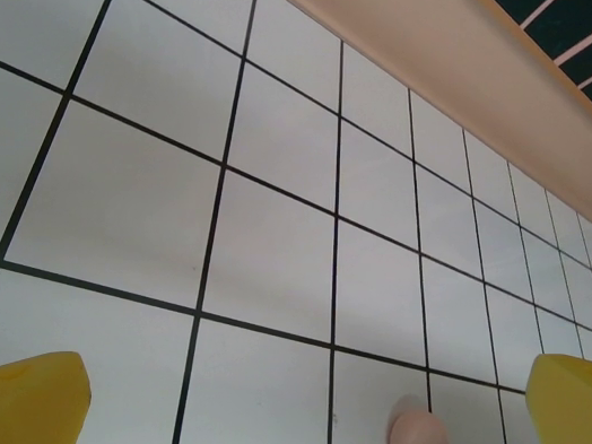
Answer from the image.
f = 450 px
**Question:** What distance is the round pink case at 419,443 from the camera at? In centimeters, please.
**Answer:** Approximately 29.4 cm

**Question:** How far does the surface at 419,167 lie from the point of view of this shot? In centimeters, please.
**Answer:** Approximately 44.8 cm

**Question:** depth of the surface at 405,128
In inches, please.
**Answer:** Approximately 17.9 in

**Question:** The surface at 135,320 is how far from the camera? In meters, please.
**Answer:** Approximately 0.229 m

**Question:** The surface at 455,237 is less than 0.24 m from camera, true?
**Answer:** No

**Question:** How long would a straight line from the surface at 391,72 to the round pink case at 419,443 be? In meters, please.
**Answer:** Approximately 0.371 m

